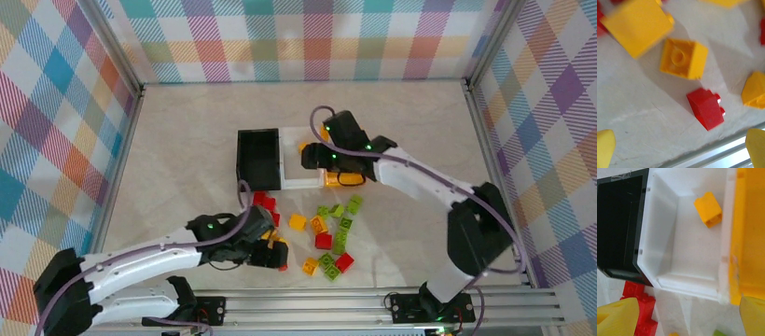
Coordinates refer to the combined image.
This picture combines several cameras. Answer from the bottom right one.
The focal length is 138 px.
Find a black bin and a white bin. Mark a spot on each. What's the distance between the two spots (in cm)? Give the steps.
Black bin: at (614, 227), depth: about 27.7 cm
White bin: at (663, 241), depth: about 22.7 cm
Difference across the image: about 11.3 cm
Depth difference = 27.7 - 22.7 = 5.0 cm
Total distance = sqrt(difference across the image^2 + depth difference^2) = sqrt(11.3^2 + 5.0^2) = 12.4 cm
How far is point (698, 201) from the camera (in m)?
0.21
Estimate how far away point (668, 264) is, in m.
0.25
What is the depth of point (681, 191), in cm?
23.8
